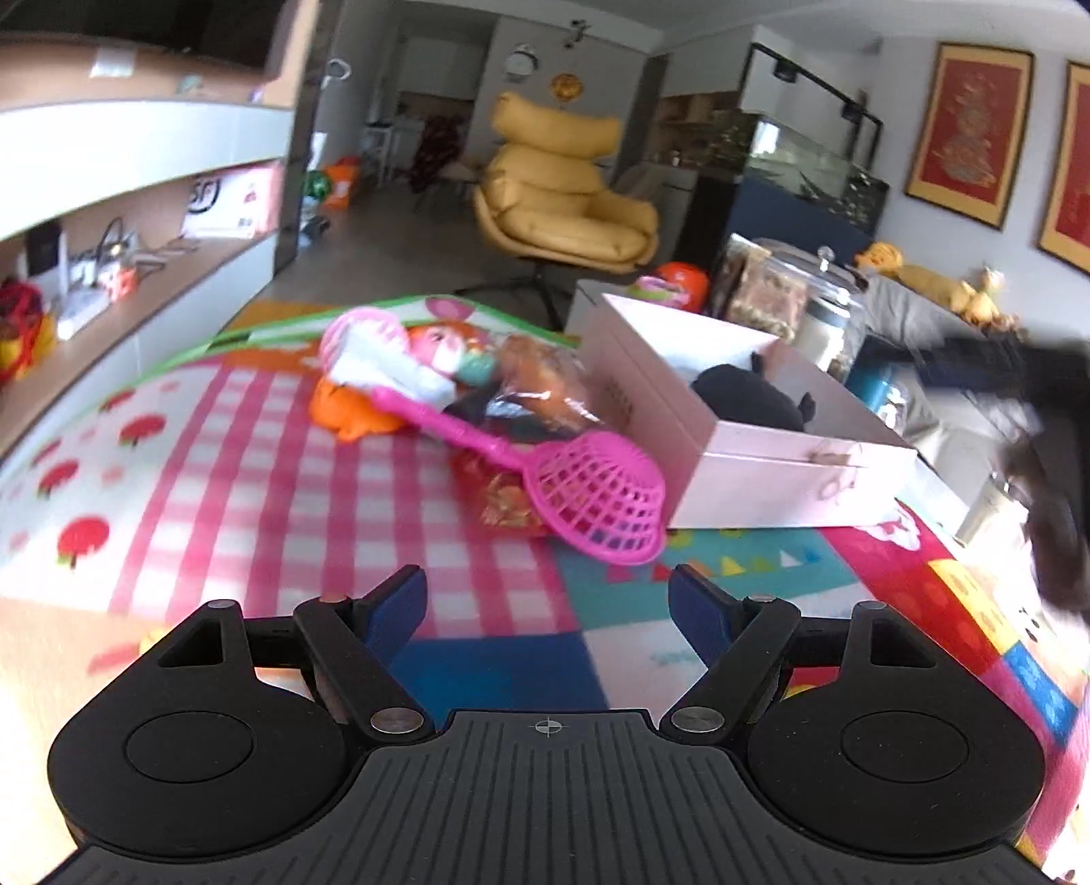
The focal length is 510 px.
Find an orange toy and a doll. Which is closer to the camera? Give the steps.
Orange toy: pixel (347, 415), depth ≈ 26.1 cm
Doll: pixel (443, 355), depth ≈ 31.7 cm
Comparison: 26.1 < 31.7
Answer: orange toy
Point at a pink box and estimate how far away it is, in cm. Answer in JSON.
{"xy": [783, 469], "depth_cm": 26.7}
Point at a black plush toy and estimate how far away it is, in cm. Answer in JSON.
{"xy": [746, 399], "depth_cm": 29.1}
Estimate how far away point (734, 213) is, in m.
2.006
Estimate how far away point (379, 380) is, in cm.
25.6
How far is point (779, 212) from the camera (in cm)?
204.0
